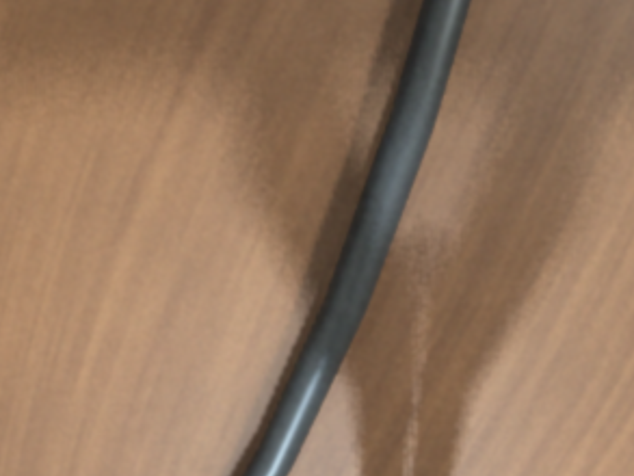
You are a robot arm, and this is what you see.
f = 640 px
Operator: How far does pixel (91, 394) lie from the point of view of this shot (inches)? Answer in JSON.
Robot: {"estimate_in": 3.9}
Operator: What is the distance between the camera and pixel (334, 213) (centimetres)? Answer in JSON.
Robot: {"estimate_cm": 9.2}
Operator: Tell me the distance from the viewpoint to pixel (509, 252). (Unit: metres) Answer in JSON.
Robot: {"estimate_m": 0.092}
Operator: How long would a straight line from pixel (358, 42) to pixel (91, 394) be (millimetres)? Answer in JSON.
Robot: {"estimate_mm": 68}
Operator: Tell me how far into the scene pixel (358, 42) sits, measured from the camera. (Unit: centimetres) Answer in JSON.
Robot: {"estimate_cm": 8.8}
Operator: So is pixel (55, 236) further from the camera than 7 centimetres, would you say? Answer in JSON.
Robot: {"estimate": true}
